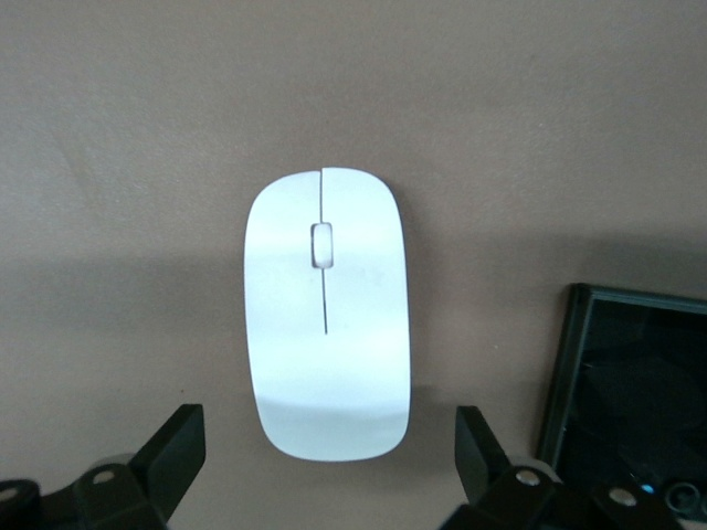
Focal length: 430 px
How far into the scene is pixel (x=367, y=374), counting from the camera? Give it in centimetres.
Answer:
about 14.7 centimetres
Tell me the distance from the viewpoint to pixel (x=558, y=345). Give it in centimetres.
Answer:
about 16.5 centimetres
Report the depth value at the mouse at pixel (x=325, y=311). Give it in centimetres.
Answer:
about 14.4 centimetres
